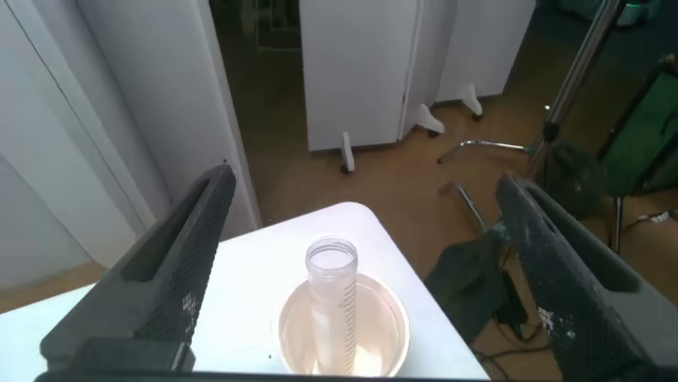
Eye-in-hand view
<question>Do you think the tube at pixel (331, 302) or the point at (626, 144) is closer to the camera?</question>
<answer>the tube at pixel (331, 302)</answer>
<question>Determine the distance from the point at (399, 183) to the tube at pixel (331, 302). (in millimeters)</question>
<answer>approximately 1252 mm</answer>
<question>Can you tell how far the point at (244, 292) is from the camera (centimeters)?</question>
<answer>approximately 30.1 cm</answer>
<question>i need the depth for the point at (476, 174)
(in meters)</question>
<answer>approximately 1.445 m</answer>
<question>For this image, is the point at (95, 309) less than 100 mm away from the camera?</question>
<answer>yes</answer>
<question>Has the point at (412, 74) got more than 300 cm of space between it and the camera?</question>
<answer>no</answer>
